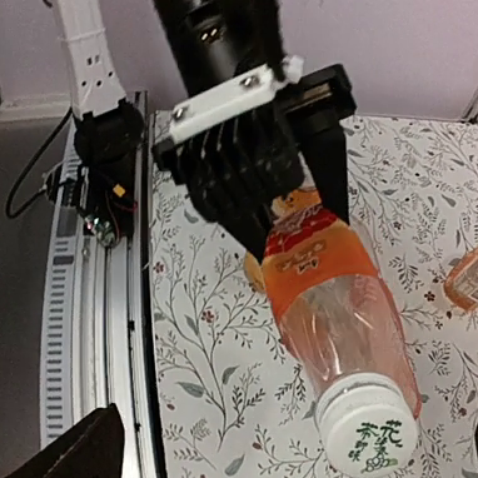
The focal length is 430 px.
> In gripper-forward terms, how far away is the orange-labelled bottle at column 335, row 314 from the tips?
6.4 centimetres
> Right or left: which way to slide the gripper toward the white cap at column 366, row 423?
right
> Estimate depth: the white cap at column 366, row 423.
11.2 centimetres
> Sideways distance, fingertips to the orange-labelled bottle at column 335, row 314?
right by 1.4 centimetres
